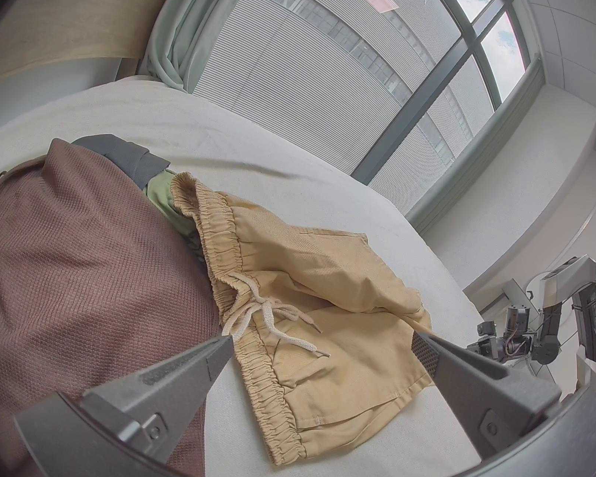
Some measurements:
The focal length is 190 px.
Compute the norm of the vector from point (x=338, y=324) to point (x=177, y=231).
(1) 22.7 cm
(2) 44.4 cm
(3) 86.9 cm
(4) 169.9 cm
(1)
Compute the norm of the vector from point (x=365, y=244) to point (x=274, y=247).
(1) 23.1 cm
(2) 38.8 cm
(2)
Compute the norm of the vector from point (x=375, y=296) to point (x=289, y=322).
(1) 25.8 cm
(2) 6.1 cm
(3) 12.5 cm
(3)
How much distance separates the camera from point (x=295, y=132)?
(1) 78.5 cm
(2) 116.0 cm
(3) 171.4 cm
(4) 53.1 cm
(2)
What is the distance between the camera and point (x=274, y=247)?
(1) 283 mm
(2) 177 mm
(2)
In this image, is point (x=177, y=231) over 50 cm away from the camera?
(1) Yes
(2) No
(2)
